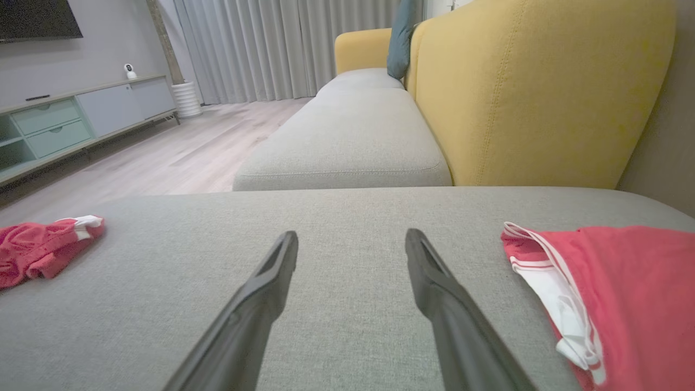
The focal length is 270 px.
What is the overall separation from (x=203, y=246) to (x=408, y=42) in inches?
67.05

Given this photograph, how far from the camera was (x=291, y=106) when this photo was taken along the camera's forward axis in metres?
3.142

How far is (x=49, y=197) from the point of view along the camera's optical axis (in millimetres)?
1522

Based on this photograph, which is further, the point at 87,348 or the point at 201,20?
the point at 201,20

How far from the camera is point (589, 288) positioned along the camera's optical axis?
20.7 centimetres

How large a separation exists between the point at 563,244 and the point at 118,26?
3.757 metres

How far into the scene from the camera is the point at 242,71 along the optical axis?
352.6cm

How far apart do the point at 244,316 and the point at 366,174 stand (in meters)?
0.572

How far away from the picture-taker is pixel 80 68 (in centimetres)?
213.5

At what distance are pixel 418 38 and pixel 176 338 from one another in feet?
5.569

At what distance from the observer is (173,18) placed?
10.406ft

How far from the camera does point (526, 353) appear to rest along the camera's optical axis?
20.1cm

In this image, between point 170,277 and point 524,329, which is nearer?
point 524,329

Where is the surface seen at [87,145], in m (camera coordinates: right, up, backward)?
(-1.943, 0.536, -1.910)

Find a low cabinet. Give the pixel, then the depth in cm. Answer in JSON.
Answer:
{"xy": [65, 119], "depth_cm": 176.0}

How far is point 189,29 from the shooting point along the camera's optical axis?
3.308 m

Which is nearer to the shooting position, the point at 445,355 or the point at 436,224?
the point at 445,355

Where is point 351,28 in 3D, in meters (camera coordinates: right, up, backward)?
(0.043, 2.266, -3.164)
